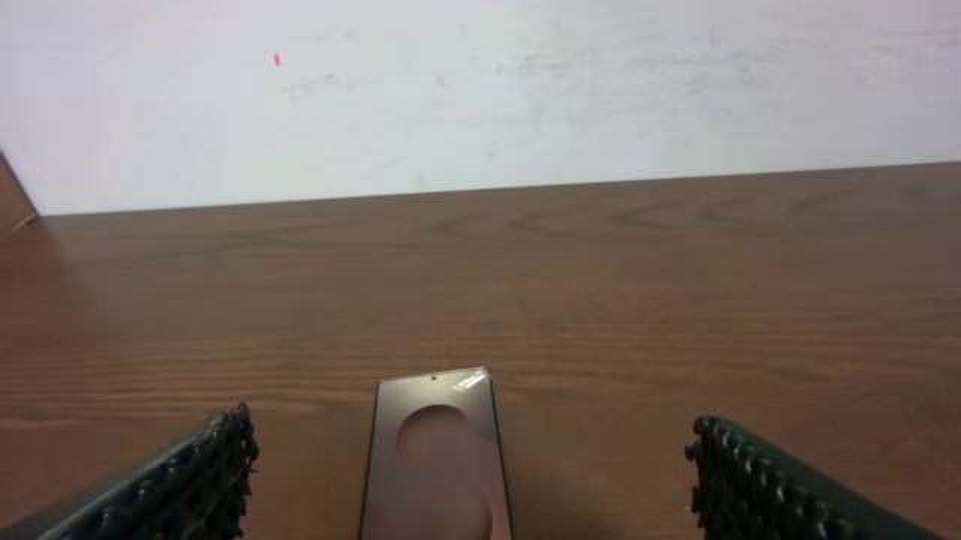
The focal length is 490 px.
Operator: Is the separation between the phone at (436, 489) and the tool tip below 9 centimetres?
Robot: No.
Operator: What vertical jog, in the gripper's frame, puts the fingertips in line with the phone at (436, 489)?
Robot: Down: 15.0 centimetres.
